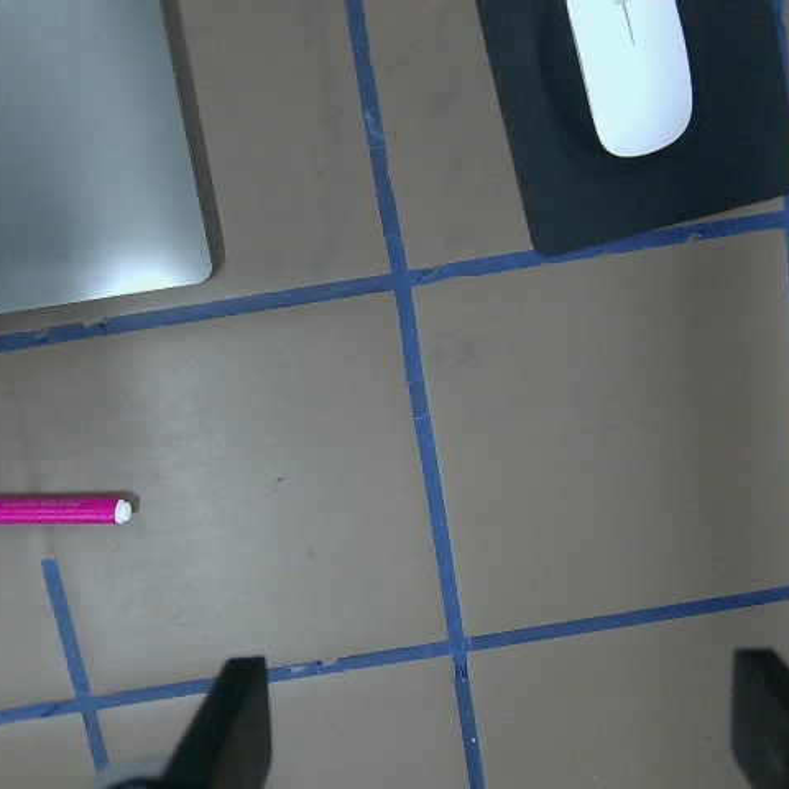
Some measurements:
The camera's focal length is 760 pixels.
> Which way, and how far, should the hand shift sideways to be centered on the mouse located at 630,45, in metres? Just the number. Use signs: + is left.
-0.093
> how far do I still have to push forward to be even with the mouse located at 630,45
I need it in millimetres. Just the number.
288
